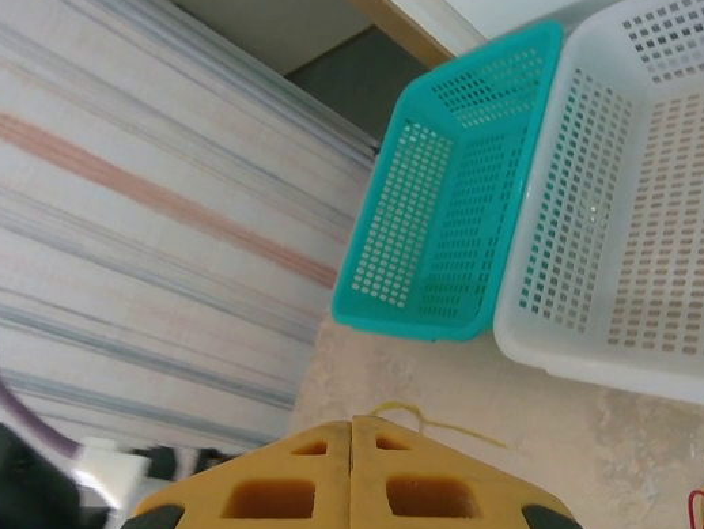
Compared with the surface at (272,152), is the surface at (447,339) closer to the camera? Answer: Yes.
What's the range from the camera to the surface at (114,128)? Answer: Roughly 75.3cm.
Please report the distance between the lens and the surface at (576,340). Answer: Roughly 48.4cm.
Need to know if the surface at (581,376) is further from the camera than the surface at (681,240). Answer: No.
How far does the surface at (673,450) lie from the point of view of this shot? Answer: Roughly 41.7cm.
